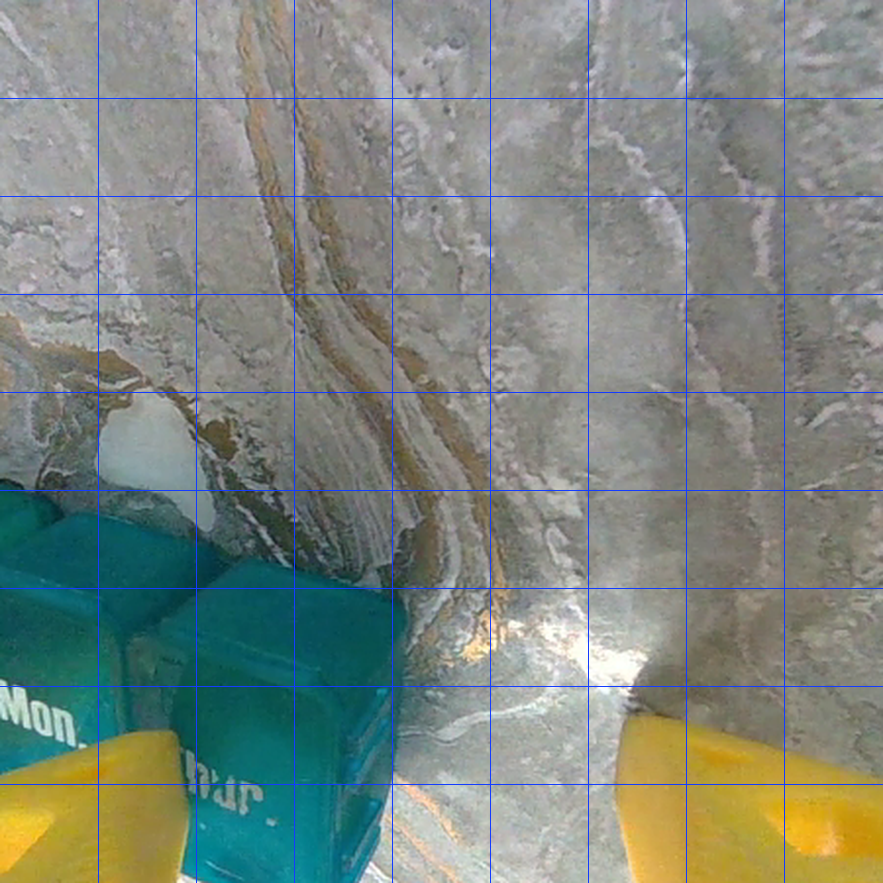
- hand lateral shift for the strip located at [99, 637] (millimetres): 36 to the left
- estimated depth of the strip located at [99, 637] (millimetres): 90
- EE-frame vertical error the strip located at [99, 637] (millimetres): 16 up
